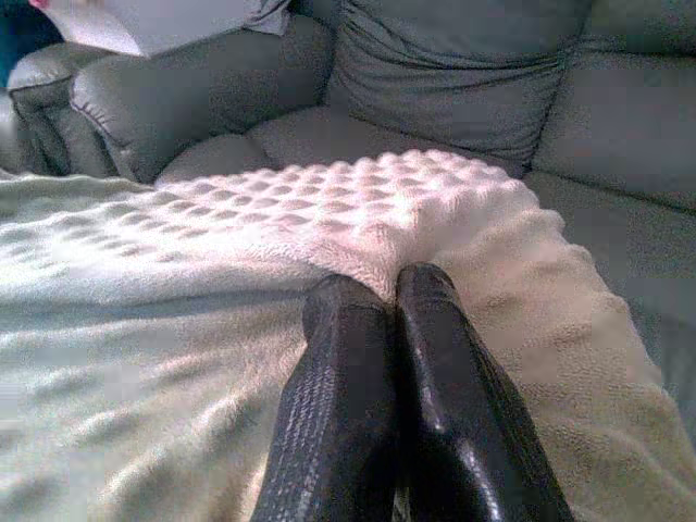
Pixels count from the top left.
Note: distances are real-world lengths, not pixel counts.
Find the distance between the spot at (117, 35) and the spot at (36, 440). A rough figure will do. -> Around 942 mm, point to point.
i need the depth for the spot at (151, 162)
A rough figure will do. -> Roughly 799 mm from the viewpoint.
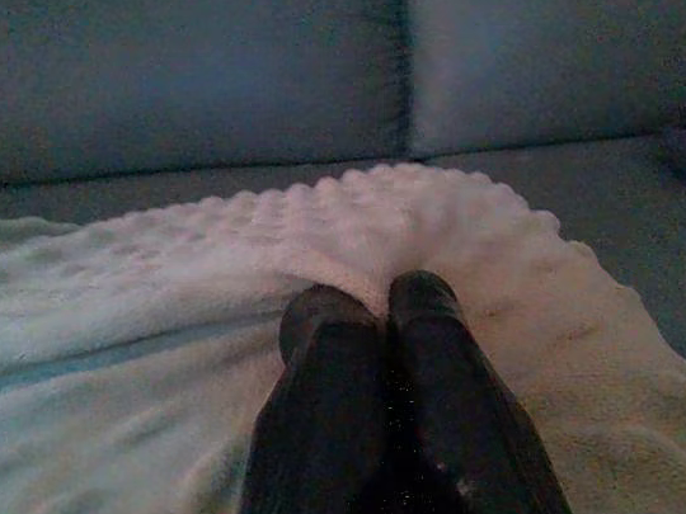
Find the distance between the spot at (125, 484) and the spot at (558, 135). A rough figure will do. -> Around 568 mm, point to point.
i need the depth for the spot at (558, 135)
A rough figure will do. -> Roughly 557 mm from the viewpoint.
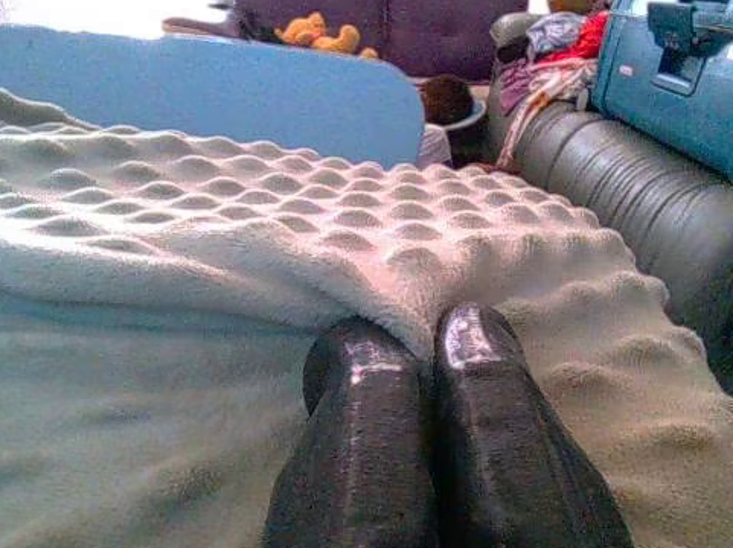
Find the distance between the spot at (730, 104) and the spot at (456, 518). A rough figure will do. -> Around 903 mm, point to point.
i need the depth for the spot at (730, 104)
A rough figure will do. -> Roughly 801 mm from the viewpoint.
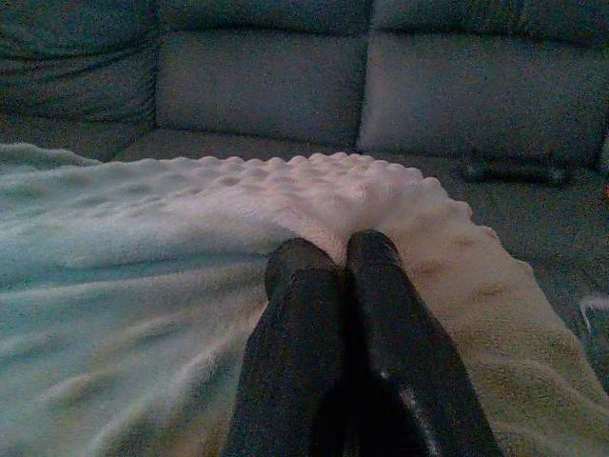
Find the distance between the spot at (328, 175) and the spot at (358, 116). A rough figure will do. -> Around 799 mm, point to point.
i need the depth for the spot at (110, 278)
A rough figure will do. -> Roughly 105 mm from the viewpoint.
